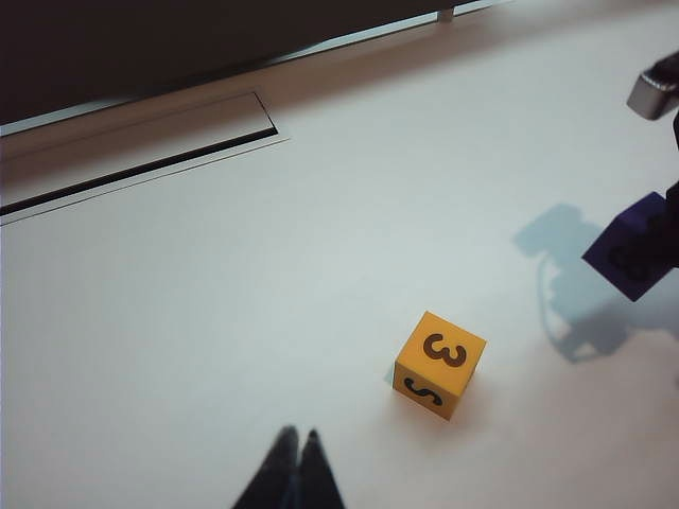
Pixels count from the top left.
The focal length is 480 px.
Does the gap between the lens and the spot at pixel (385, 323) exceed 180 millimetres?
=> yes
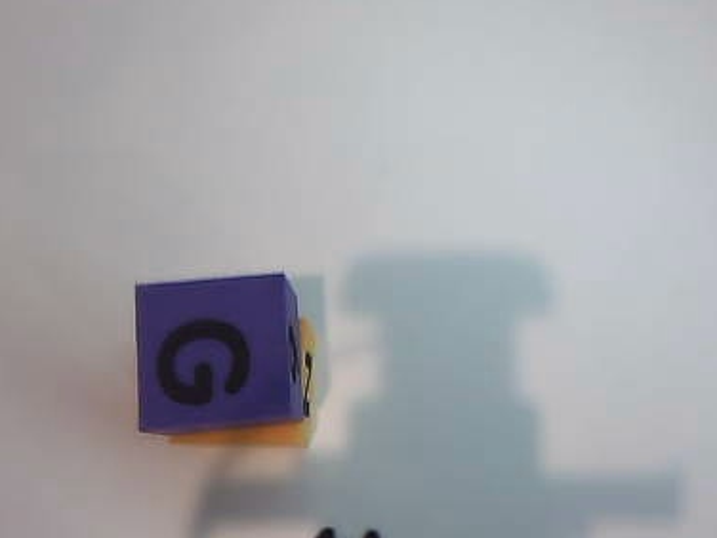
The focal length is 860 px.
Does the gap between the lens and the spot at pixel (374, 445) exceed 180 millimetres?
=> yes
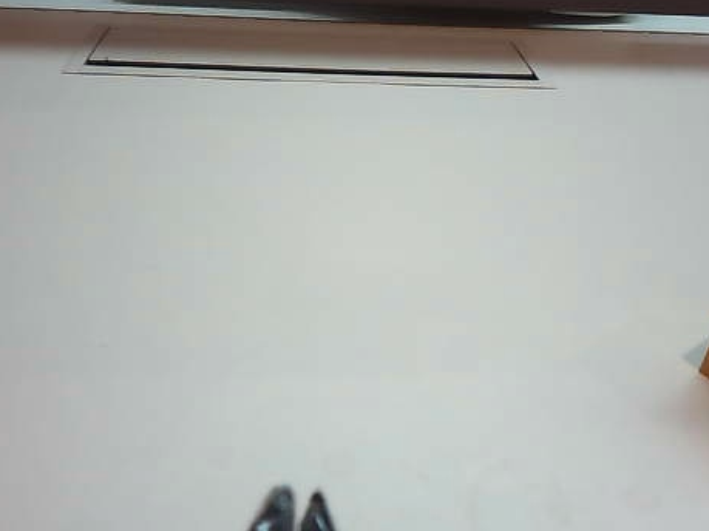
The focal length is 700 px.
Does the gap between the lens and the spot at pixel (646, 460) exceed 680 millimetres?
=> no
